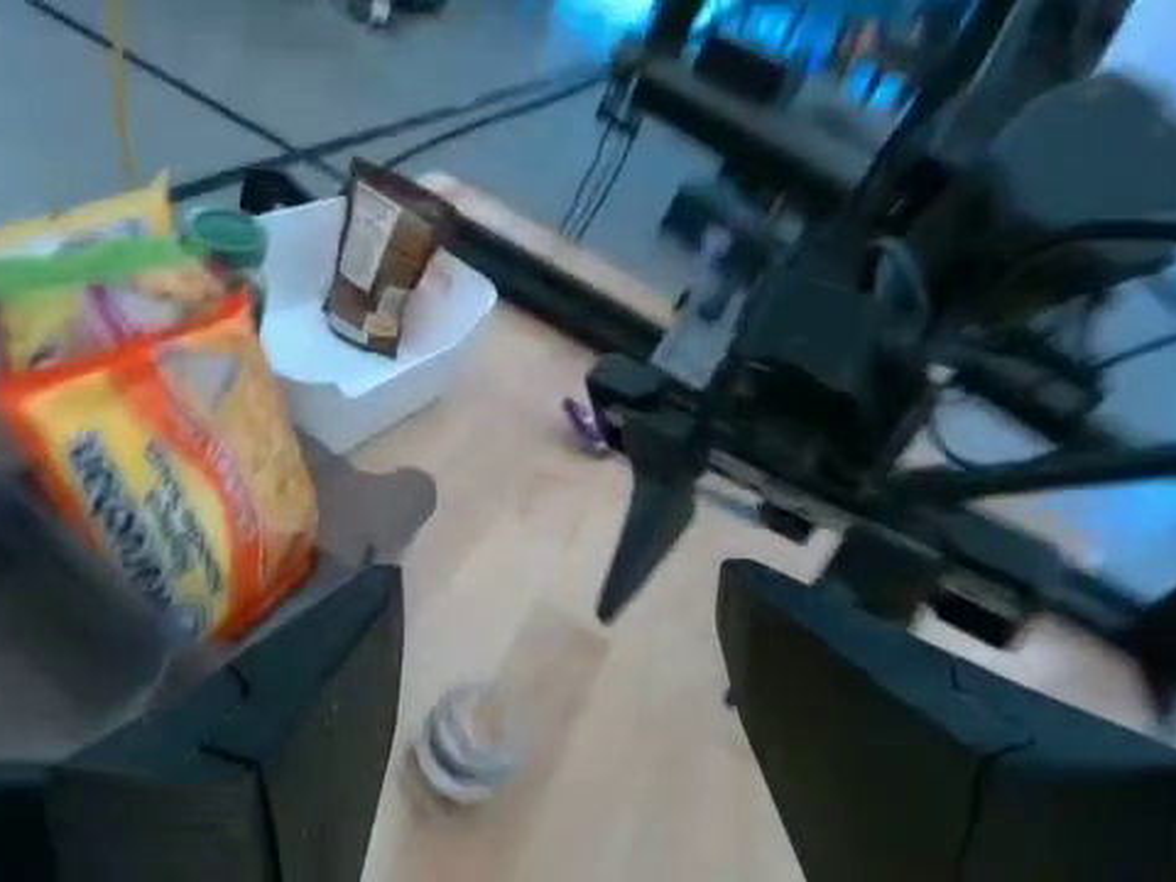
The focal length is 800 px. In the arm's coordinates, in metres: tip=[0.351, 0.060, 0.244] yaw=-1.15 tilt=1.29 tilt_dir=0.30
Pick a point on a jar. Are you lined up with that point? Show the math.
Jar: pixel (476, 738)
Going straight down, the gripper lands: below the image
Gap right in the image ≈ 0.058 m
Gap up in the image ≈ 0.100 m
Image right, in the arm's axes = (cos(yaw), sin(yaw)) = (cos(-1.15), sin(-1.15)) = (0.408, -0.913)
Image up, in the arm's axes = (-sin(yaw), cos(yaw)) = (0.913, 0.408)
Move = gap right · image right + gap up · image up = 0.058 · (0.408, -0.913) + 0.100 · (0.913, 0.408) = (0.115, -0.012) m
Goal = tip + move = (0.351, 0.060) + (0.115, -0.012) = (0.466, 0.048) m
Distance to move = √(0.115² + (-0.012)²) = 0.116 m
Lined up (within 0.02 m)? 0.116 ≥ 0.02, so no
